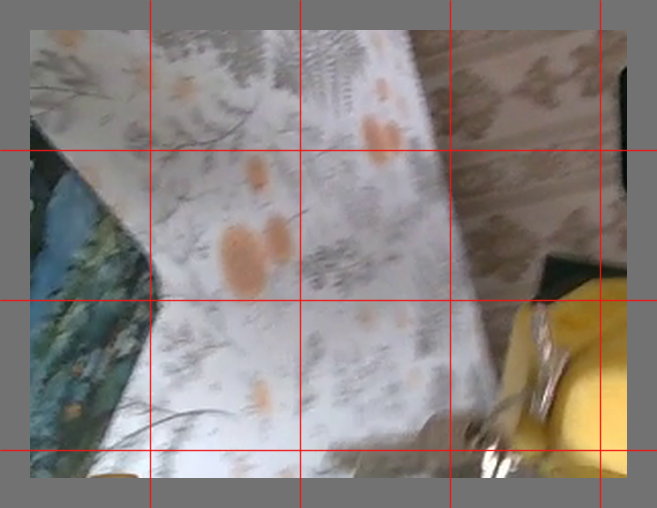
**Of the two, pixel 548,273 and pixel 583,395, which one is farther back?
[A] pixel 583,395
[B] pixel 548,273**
B

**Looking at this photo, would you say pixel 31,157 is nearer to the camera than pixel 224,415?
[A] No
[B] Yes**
B

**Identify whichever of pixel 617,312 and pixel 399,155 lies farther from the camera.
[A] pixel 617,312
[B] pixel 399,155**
B

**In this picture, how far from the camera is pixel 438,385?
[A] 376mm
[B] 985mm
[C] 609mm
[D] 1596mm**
C

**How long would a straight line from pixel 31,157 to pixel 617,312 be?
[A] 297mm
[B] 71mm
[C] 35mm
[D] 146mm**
D

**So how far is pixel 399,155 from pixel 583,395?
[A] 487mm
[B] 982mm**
A

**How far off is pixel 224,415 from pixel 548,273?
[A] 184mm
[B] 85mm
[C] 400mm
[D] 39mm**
A

